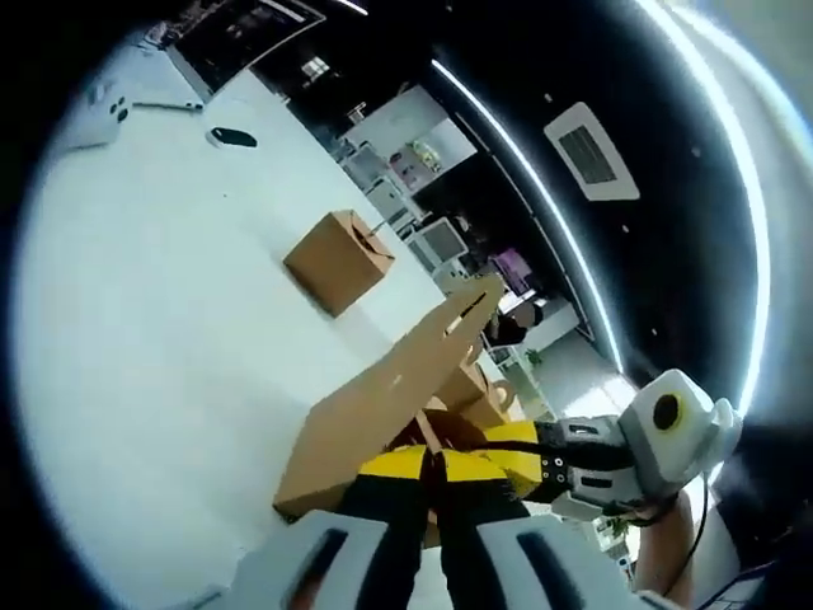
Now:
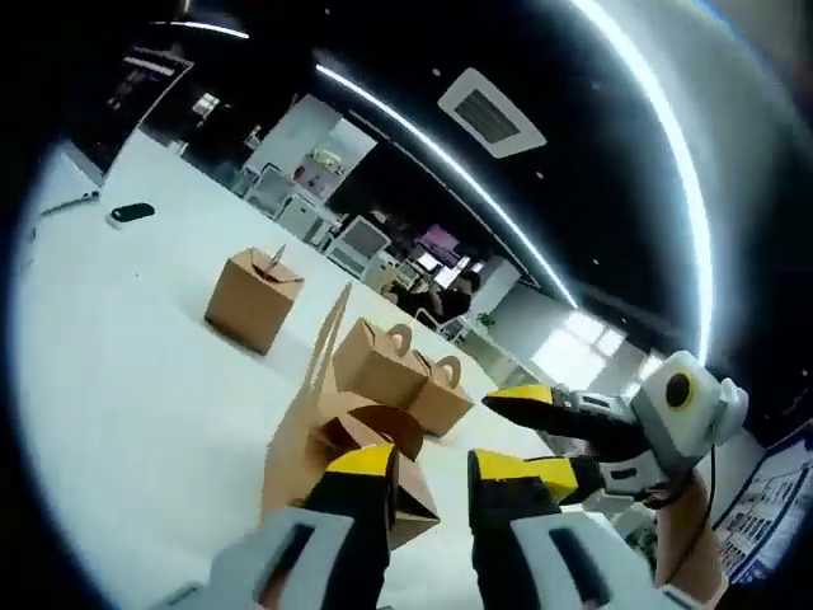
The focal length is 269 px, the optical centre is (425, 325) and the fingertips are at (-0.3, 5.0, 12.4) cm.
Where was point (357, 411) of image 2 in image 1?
[430, 411]
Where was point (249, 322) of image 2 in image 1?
[331, 281]
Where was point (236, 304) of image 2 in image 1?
[324, 259]
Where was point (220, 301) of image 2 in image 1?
[306, 251]
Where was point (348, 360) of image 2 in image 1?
[415, 352]
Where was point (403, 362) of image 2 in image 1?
[468, 373]
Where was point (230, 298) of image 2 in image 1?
[319, 251]
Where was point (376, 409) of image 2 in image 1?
[443, 414]
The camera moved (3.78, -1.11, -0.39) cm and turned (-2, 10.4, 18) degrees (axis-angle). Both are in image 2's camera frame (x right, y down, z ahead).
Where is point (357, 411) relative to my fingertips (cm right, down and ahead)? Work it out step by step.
Match in image 1: (430, 411)
Lens distortion: too large to triangulate
Depth ≈ 14.5 cm
Right of the camera ≈ -3.9 cm
Down from the camera ≈ 4.9 cm
Offset = (right, down, depth) - fingertips = (-3.9, 4.9, 14.5) - (-0.3, 5.0, 12.4) = (-3.6, -0.1, 2.1) cm
If I closed now, would that point be between the fingertips? no
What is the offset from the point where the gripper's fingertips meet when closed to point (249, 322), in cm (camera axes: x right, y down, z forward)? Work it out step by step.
Match in image 1: (331, 281)
Lens distortion: too large to triangulate
Depth ≈ 26.0 cm
Right of the camera ≈ -20.2 cm
Down from the camera ≈ -0.4 cm
Offset = (right, down, depth) - fingertips = (-20.2, -0.4, 26.0) - (-0.3, 5.0, 12.4) = (-19.9, -5.4, 13.6) cm
If I closed now, would that point be between the fingertips? no
